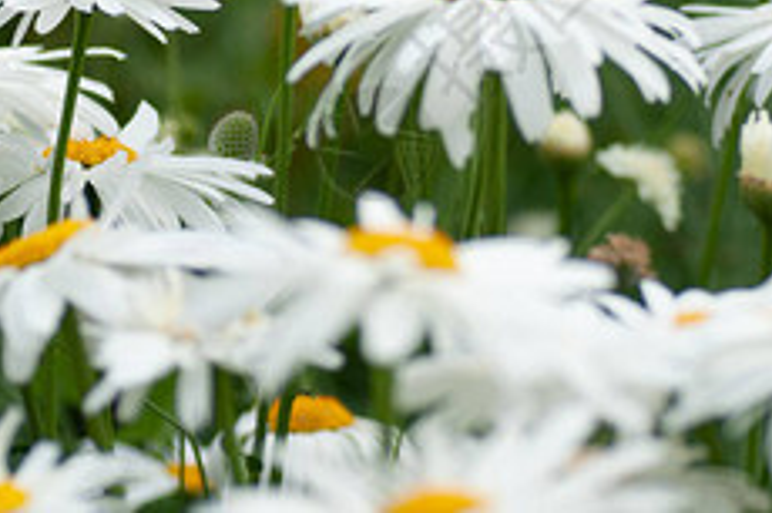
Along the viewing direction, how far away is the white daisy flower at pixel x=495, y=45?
About 48.5 cm
